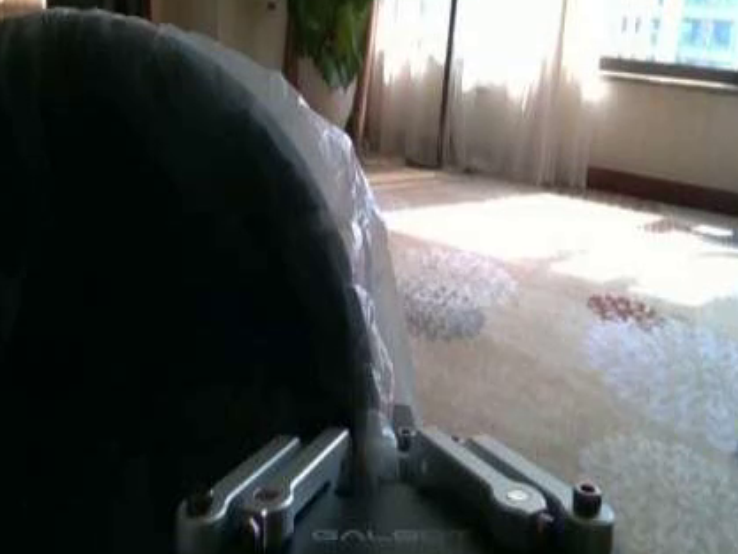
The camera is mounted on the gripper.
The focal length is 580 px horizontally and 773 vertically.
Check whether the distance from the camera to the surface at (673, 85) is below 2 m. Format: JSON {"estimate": false}
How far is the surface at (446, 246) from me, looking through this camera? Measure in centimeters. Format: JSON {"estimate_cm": 208.0}
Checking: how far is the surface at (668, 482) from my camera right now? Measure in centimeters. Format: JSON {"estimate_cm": 105.8}
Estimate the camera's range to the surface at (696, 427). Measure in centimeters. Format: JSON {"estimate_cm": 122.1}
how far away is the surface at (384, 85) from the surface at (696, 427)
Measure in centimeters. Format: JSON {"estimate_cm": 266.4}
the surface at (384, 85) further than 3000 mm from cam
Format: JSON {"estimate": true}
